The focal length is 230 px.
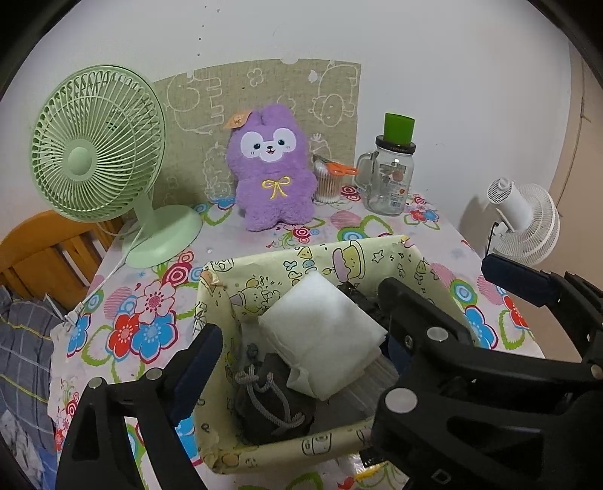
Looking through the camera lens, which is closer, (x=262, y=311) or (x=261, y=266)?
(x=261, y=266)

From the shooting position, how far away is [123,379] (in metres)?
0.19

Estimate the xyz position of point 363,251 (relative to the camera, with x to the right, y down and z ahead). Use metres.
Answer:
(0.055, -0.011, 0.210)

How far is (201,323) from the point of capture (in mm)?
146

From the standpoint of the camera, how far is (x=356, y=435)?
0.307 feet

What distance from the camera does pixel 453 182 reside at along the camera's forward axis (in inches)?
21.58

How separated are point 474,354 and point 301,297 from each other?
0.15 metres

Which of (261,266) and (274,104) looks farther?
(274,104)

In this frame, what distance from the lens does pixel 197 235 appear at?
1.240 feet

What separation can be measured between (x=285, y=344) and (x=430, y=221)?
1.264ft

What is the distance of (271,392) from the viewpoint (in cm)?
13.4

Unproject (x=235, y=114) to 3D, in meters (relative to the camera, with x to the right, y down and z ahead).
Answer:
(-0.125, -0.274, 0.348)

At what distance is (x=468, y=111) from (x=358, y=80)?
333mm

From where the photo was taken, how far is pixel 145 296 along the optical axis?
0.915 feet

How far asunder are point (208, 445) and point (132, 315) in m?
0.25

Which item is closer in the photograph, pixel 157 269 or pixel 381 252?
pixel 381 252

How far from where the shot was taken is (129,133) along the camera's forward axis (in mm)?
169

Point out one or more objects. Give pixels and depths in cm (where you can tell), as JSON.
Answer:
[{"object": "crumpled black plastic bag", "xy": [350, 292]}, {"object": "box", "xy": [301, 448], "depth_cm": 9.0}, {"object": "dark grey drawstring pouch", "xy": [271, 399], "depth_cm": 13.1}, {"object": "white fan", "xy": [528, 222]}, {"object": "purple plush bunny", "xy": [273, 169], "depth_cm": 33.5}, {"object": "green desk fan", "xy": [98, 150]}]
